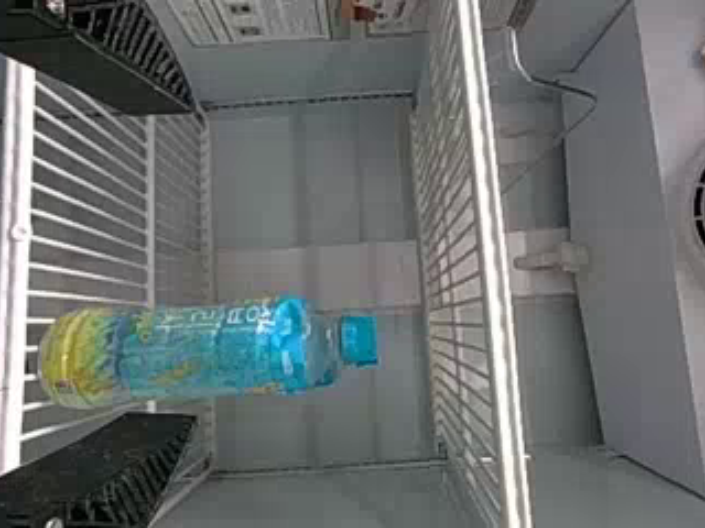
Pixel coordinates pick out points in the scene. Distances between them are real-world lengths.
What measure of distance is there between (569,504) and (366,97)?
0.510m

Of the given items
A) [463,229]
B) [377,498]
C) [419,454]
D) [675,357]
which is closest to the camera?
[463,229]

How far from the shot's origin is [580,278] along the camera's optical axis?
579mm

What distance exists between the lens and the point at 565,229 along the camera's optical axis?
0.603 meters

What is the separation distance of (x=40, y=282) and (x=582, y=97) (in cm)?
61.4

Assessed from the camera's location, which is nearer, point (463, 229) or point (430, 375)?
point (463, 229)

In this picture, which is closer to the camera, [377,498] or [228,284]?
[377,498]

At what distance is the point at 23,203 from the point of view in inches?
11.57

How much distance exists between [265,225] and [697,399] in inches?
19.97

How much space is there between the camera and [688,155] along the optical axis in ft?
1.333

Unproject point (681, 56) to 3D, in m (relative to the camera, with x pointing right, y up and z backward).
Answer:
(0.298, 0.189, -0.414)

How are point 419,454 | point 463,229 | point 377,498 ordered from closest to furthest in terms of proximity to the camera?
point 463,229 < point 377,498 < point 419,454

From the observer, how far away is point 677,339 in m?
0.408

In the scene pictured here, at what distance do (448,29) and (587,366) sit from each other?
1.472ft

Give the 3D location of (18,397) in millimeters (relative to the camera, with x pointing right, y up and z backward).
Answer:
(-191, -76, -281)

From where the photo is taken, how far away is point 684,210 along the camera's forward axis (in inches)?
15.51

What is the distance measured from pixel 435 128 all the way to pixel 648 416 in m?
0.358

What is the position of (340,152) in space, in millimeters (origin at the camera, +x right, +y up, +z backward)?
(-16, 151, -649)

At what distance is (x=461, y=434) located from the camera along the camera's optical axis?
1.432 ft

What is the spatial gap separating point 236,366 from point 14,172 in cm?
17.6

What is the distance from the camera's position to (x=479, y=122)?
0.926 feet

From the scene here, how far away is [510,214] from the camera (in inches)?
24.72
